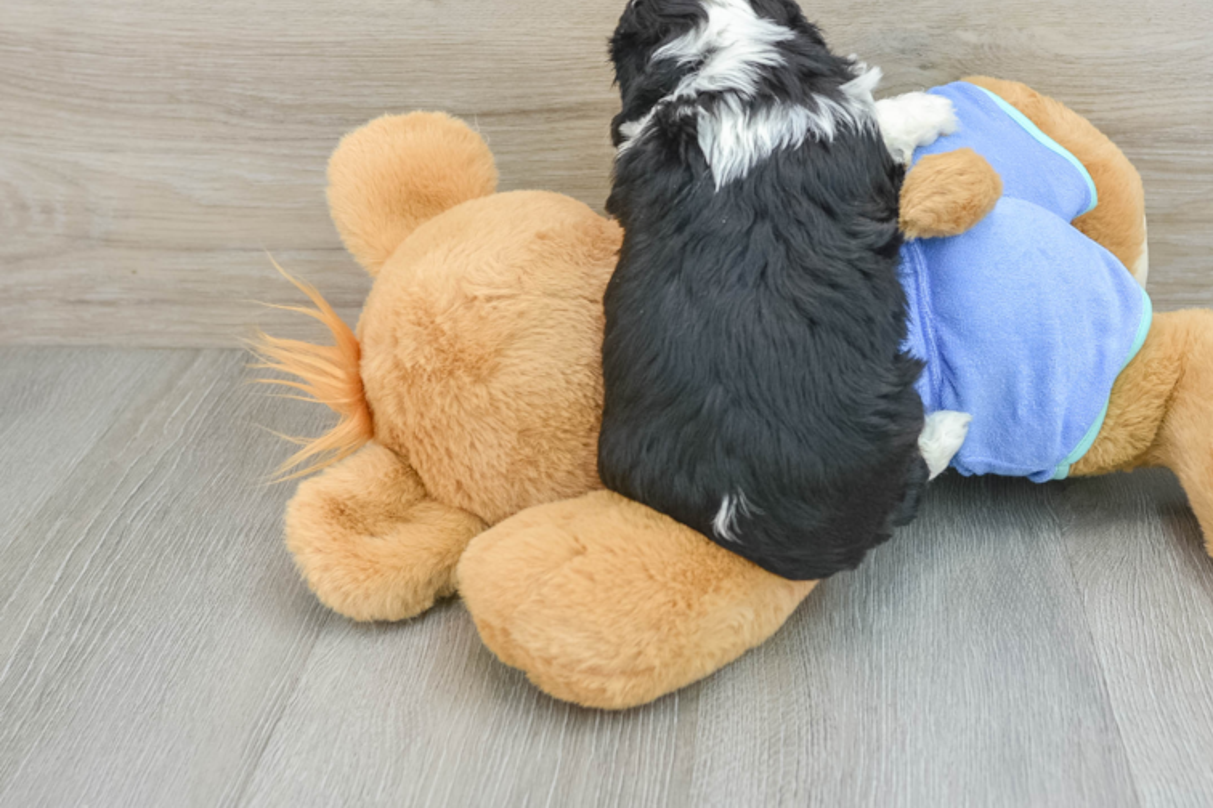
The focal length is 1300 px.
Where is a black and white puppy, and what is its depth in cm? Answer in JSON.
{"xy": [759, 282], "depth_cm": 48.2}
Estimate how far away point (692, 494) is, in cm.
48.6
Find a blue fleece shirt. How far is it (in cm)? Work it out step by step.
Position in the image: (1019, 303)
Edges: (1000, 98), (1035, 480)
Size in pixels = √((1035 − 1000)² + (480 − 98)²) = 384 px
Real size ≈ 15.9 cm
Distance = focal length × real size / size in pixels = 1300 × 15.9 / 384 = 53.8 cm
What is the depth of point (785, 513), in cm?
48.2
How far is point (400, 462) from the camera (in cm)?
55.4
